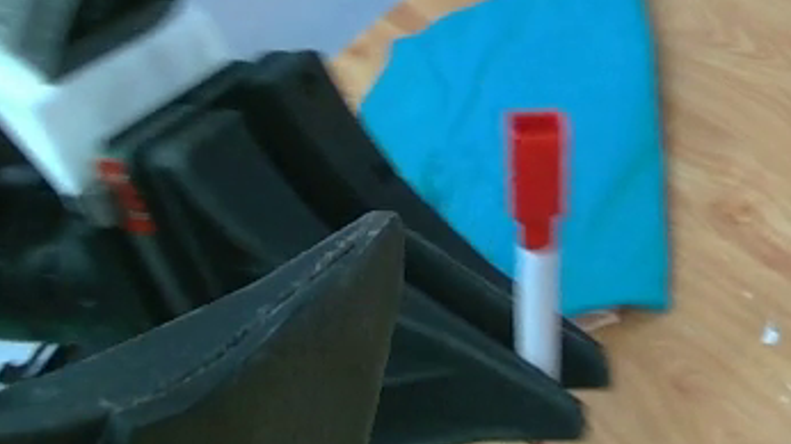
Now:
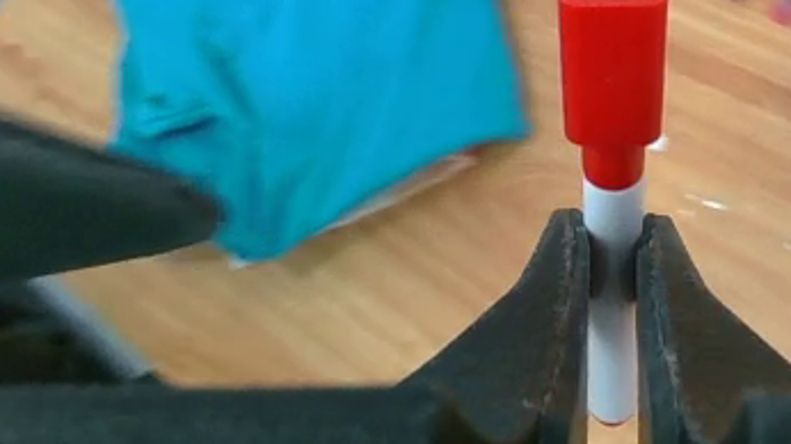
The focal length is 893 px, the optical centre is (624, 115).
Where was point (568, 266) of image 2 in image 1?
on the gripper
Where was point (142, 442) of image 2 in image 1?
on the gripper
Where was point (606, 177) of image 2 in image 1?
moved
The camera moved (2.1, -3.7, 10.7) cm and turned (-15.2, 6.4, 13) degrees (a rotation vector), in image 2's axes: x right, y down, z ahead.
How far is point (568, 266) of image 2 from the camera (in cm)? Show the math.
Same point in image 1: it moves with the camera, so can't triangulate
Estimated depth ≈ 11.7 cm
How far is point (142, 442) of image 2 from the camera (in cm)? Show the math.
Same point in image 1: it moves with the camera, so can't triangulate
Estimated depth ≈ 3.3 cm
